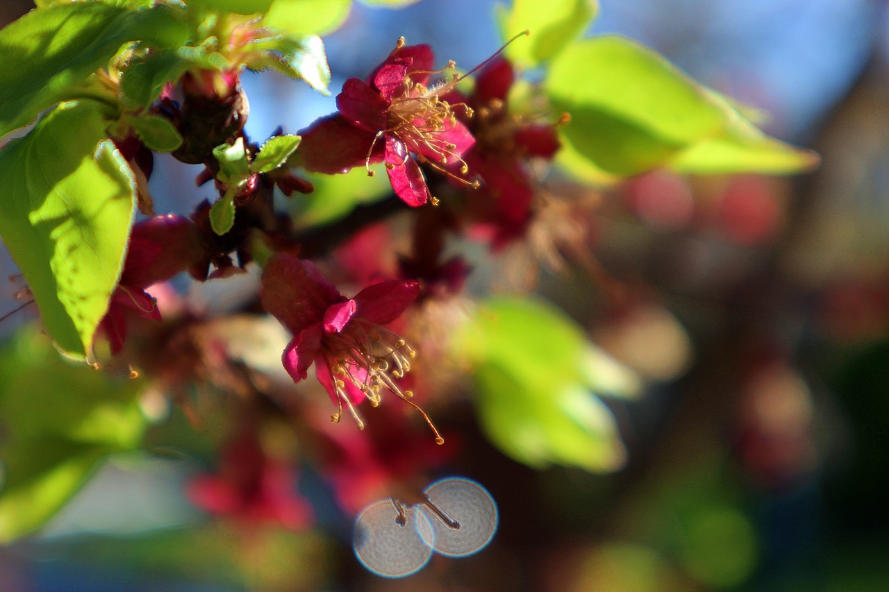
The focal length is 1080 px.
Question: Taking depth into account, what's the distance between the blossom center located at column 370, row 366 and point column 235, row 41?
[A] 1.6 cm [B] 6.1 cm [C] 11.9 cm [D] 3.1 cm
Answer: D

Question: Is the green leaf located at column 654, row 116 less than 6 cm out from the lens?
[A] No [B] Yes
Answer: A

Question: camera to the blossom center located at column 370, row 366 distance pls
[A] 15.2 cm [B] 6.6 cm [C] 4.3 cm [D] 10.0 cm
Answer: D

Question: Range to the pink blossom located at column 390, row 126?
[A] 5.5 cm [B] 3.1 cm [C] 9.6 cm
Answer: C

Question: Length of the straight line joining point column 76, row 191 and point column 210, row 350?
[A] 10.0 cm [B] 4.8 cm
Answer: B

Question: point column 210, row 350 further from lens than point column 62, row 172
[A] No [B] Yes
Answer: B

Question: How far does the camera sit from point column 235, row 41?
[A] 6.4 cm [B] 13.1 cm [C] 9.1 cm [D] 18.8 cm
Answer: C

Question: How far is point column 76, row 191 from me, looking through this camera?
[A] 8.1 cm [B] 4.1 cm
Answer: A

